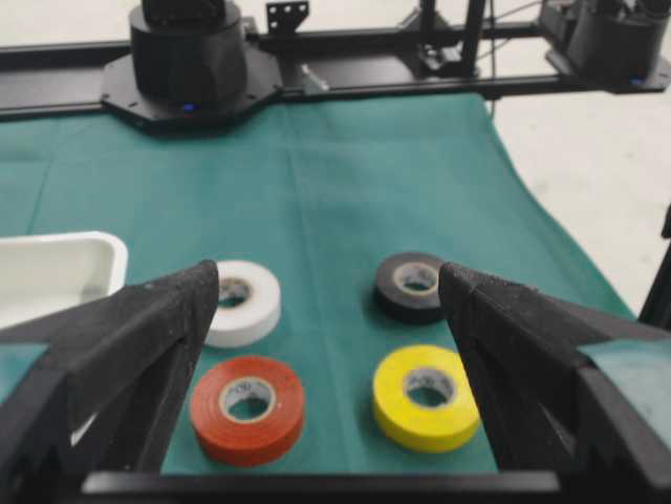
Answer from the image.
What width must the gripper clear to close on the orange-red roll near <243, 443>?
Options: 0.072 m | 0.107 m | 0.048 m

0.072 m

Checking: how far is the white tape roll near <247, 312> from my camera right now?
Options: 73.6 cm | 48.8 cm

48.8 cm

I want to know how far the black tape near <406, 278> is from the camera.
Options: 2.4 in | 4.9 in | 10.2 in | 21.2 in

21.2 in

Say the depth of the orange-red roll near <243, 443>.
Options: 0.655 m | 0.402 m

0.402 m

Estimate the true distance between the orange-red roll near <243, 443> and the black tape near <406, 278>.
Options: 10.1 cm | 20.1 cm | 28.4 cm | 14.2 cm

20.1 cm

